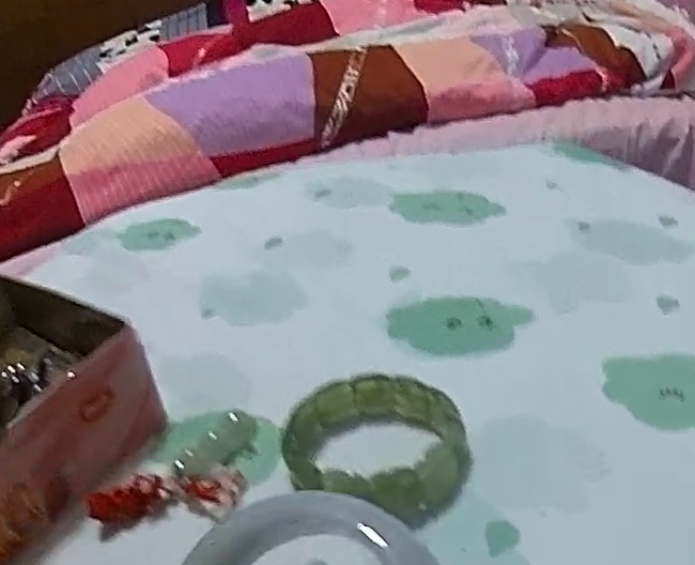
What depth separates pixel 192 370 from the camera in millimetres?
298

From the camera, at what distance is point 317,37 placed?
1.222m

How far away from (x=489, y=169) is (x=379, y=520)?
0.341 m

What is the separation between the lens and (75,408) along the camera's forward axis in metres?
0.231

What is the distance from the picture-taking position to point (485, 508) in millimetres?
198

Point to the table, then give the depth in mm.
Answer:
[667,279], 290 mm

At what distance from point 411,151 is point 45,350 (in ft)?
2.431

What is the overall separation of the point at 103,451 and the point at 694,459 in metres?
0.222

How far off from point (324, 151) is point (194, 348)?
72.1 centimetres

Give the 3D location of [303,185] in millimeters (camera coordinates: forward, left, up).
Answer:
(454, 31, 68)

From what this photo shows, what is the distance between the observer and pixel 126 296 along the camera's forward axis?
1.212 feet

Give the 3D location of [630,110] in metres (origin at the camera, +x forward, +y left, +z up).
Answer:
(1.084, -0.489, 0.334)

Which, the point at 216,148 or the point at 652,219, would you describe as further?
the point at 216,148

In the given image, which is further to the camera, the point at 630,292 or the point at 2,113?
the point at 2,113

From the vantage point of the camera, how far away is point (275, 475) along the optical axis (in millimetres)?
230

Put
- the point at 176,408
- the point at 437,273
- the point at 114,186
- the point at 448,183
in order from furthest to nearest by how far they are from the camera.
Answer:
1. the point at 114,186
2. the point at 448,183
3. the point at 437,273
4. the point at 176,408

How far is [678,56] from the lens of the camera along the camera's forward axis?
1128 millimetres

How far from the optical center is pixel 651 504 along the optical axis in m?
0.184
